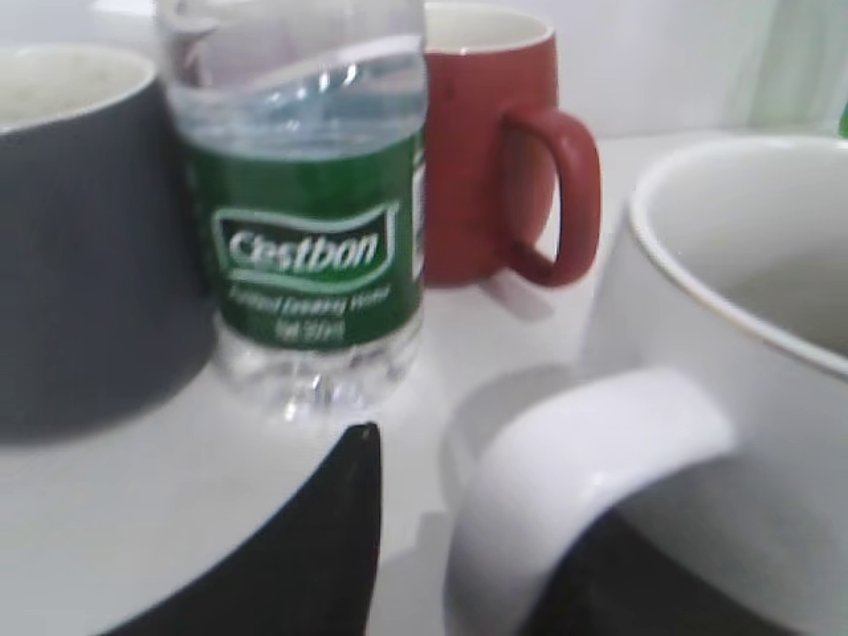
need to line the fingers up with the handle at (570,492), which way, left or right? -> right
